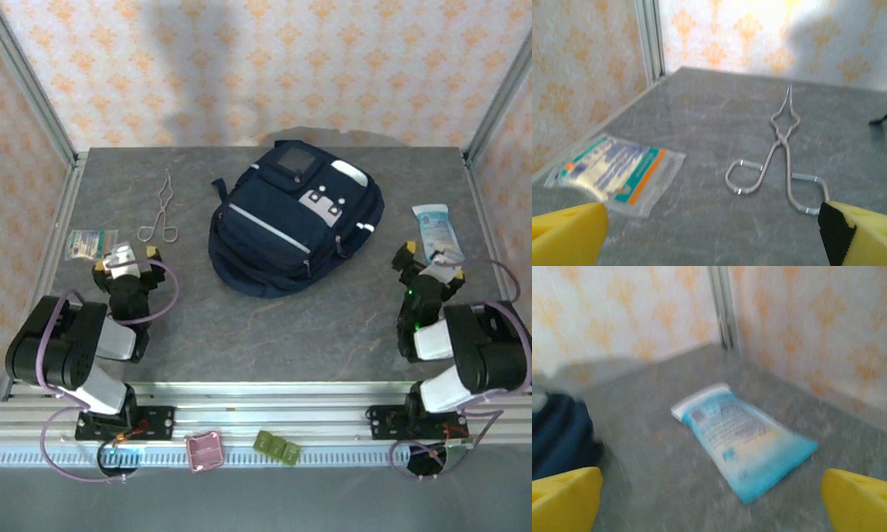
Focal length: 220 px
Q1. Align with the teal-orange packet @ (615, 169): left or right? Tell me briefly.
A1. Relative to the gripper, the teal-orange packet @ (615, 169) is on the left.

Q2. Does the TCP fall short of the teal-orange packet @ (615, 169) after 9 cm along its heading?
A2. Yes

